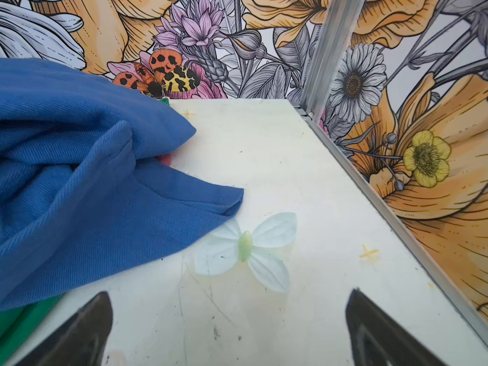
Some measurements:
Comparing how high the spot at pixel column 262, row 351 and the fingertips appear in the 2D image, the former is lower.
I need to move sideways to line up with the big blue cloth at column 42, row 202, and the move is 12.6 centimetres to the left.
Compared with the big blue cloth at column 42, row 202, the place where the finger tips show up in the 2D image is lower.
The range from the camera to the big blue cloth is 16.1 centimetres.
